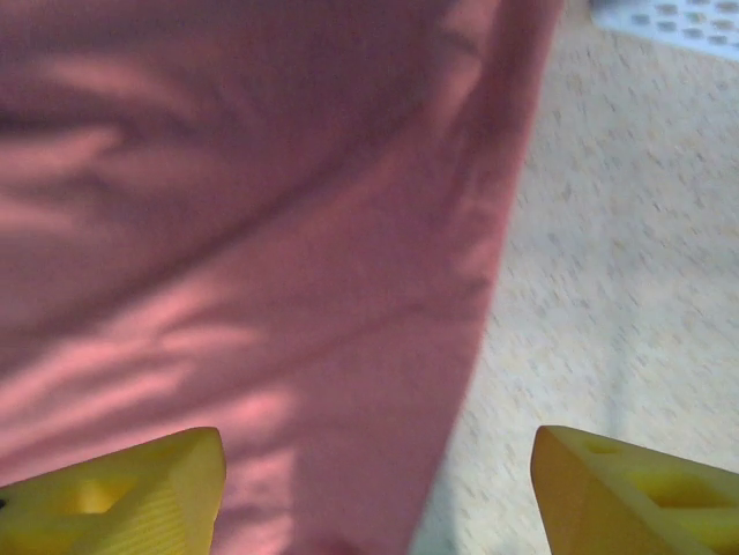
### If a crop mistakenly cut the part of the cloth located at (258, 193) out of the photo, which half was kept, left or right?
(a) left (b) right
b

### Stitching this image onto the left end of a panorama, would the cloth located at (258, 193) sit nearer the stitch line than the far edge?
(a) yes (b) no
b

